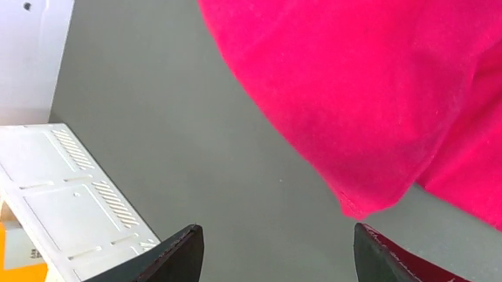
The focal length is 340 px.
**Would moving right or moving left take the gripper away from the white slotted plastic organiser at (x=85, y=230)?**
right

**Would the red cloth at (x=399, y=83) need to be nudged right or left to be horizontally centred in the image?**
left

**Say whether the white slotted plastic organiser at (x=85, y=230) appears up or down from the red cloth at (x=399, y=83) in the image.**
down

